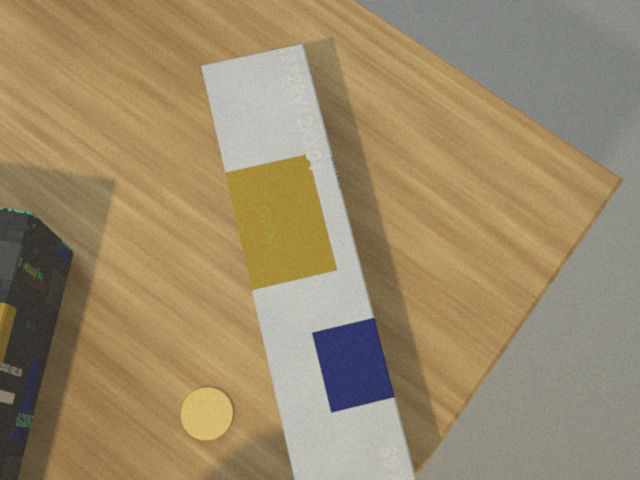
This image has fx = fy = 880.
How far does the coin at 206,414 lie from the point of view of this shot? Report lengths in m. Tell me briefly.
=> Maybe 0.367 m.
Quick one: point 597,453 nearer the lens than point 305,192? Yes or no?
=> No
How far back from the lens is point 282,262? Report lengths in m. Answer in a sentence.
=> Point 282,262 sits about 0.347 m away.
How far does the coin at 206,414 sit from point 286,99? Report lengths in m. Answer in a sentence.
=> That's roughly 0.134 m.
Compute the depth of point 23,198 in camera coordinates. Report lengths in m. Tell me briefly.
=> Roughly 0.393 m.
